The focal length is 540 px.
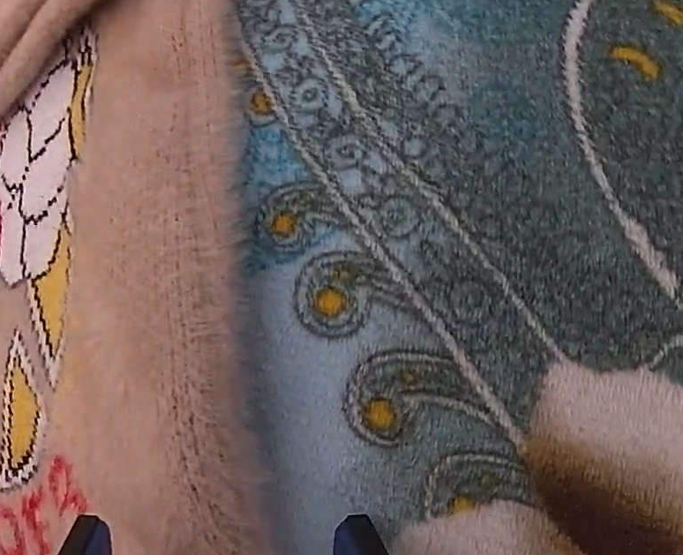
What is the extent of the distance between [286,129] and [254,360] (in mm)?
65

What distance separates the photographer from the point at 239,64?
6.32 inches

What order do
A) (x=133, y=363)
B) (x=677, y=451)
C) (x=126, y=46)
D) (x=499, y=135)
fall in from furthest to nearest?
(x=126, y=46) → (x=133, y=363) → (x=499, y=135) → (x=677, y=451)

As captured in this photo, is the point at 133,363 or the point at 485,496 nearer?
the point at 485,496

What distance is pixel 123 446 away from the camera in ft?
0.473

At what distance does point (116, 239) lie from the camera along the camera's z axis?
0.159m

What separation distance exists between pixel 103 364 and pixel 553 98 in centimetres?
14.5

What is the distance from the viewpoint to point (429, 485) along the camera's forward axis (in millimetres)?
112

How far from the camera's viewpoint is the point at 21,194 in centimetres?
19.5

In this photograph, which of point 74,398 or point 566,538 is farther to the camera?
point 74,398

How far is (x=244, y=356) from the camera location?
13.9 cm

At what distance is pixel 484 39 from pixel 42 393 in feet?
0.586

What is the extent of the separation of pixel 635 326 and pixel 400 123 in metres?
0.072

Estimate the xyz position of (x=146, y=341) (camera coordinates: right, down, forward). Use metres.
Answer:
(-0.055, 0.017, 0.146)

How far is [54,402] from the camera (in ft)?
0.532

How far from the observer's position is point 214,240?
0.147m

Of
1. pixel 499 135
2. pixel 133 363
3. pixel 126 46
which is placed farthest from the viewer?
pixel 126 46

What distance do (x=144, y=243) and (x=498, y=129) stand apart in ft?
0.339

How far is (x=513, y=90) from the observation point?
119 mm

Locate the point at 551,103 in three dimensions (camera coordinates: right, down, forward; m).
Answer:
(0.049, -0.041, 0.114)

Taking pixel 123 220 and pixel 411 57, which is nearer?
pixel 411 57

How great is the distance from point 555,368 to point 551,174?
0.135 feet

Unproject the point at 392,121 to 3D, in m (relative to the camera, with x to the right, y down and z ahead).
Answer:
(0.014, -0.039, 0.133)
